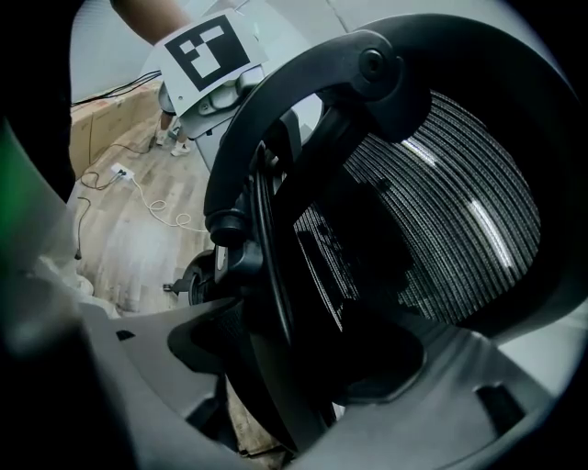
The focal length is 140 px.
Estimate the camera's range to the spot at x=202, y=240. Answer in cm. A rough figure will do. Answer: 104
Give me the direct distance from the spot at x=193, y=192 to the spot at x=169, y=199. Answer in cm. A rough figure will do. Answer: 27
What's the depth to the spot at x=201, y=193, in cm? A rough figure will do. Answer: 124
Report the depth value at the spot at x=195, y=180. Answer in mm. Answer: 1237
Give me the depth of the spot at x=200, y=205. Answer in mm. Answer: 1172
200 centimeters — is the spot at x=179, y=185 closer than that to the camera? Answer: yes
